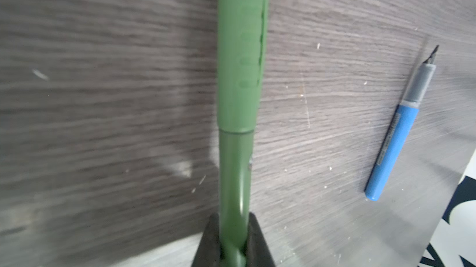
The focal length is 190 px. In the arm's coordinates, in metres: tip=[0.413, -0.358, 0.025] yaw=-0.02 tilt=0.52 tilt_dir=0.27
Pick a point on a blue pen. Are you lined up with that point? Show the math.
Blue pen: at (407, 108)
Where the gripper would land: (222, 217)
Gap right in the image ≈ 0.153 m
Gap up in the image ≈ 0.035 m
Image right, in the arm's axes = (cos(yaw), sin(yaw)) = (cos(-0.02), sin(-0.02)) = (1.000, -0.020)
Image up, in the arm's axes = (-sin(yaw), cos(yaw)) = (0.020, 1.000)
Move = gap right * image right + gap up * image up = 0.153 * (1.000, -0.020) + 0.035 * (0.020, 1.000) = (0.154, 0.032) m
Goal = tip + move = (0.413, -0.358) + (0.154, 0.032) = (0.567, -0.326) m
Distance to move = sqrt(0.154^2 + 0.032^2) = 0.157 m
Lined up (within 0.02 m)? 0.157 >= 0.02, so no
